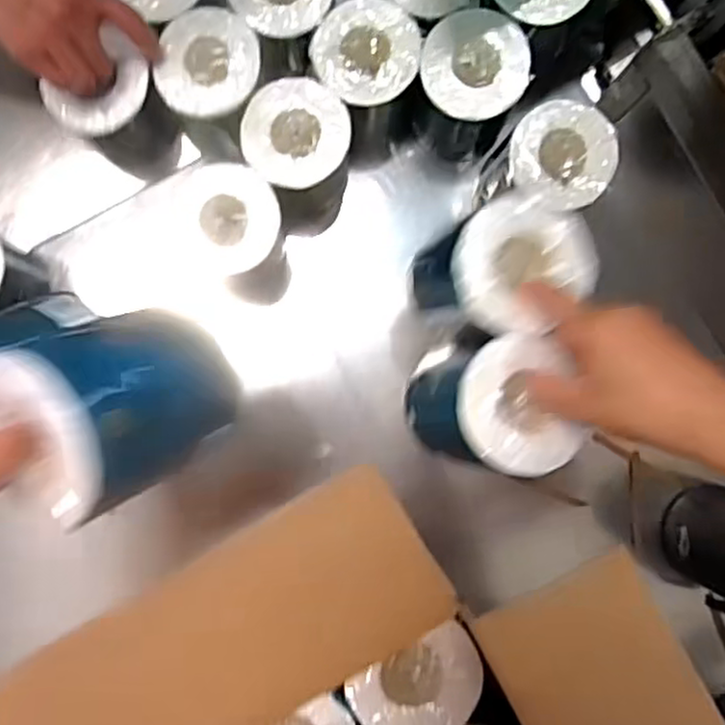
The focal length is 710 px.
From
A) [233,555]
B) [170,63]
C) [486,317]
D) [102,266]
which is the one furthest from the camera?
[102,266]

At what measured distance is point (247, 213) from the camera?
0.60 meters

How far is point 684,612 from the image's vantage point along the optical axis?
2.402 feet

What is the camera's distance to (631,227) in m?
0.76

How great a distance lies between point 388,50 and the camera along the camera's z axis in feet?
2.02

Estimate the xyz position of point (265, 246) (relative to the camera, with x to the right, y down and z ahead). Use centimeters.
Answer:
(-8.5, -9.9, 60.6)

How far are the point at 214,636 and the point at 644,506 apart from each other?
1.731ft

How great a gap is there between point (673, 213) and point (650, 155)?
61 millimetres

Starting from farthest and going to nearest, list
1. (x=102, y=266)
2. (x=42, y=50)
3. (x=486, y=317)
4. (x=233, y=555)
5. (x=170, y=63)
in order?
1. (x=102, y=266)
2. (x=170, y=63)
3. (x=42, y=50)
4. (x=486, y=317)
5. (x=233, y=555)

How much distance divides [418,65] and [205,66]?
18.2 cm

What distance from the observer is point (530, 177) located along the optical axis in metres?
0.61

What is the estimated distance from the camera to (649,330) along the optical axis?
16.28 inches

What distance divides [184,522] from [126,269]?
0.28 m

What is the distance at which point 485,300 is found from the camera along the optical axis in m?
0.47

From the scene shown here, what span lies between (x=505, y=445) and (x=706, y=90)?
333 millimetres

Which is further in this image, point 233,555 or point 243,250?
point 243,250

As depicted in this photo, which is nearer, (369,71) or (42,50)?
(42,50)

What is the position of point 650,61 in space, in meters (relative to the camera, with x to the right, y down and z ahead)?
(0.229, -0.241, 0.592)

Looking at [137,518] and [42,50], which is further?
[137,518]

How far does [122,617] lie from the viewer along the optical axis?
0.34 meters

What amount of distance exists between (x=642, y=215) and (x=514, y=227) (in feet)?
1.09

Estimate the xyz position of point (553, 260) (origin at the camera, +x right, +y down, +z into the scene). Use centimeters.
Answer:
(12.5, -6.8, 48.3)

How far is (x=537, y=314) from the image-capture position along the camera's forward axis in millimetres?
481
